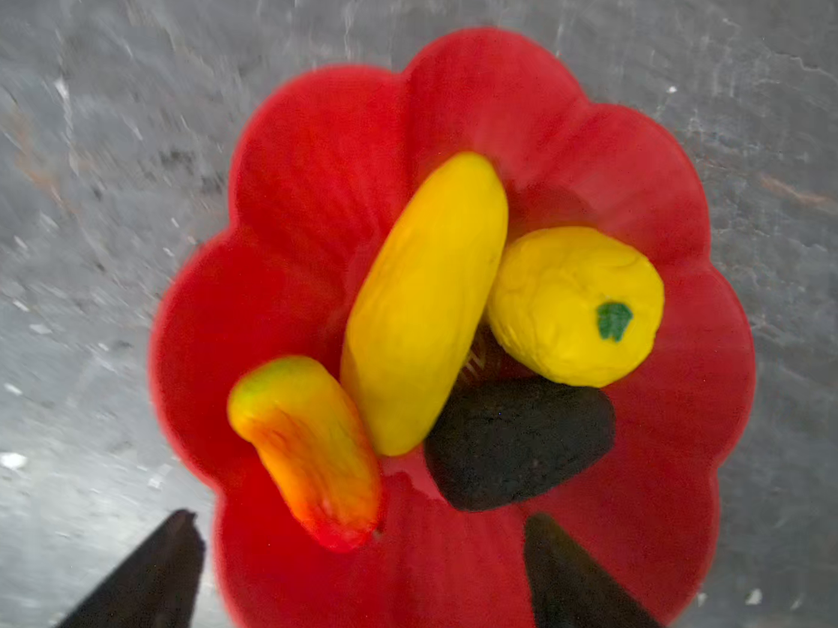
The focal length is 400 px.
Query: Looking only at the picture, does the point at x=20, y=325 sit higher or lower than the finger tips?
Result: higher
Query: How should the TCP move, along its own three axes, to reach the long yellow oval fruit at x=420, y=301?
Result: right by 20 mm, then up by 21 mm, then forward by 68 mm
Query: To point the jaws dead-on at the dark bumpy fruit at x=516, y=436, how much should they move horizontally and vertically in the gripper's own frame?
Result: right by 60 mm, then down by 30 mm
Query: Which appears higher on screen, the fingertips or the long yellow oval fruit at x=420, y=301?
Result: the long yellow oval fruit at x=420, y=301
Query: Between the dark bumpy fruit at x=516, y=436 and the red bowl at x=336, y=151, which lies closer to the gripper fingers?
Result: the dark bumpy fruit
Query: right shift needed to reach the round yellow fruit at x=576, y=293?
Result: yes
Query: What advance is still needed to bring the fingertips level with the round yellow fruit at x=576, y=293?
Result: roughly 70 mm
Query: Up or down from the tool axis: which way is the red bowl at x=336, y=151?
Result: up
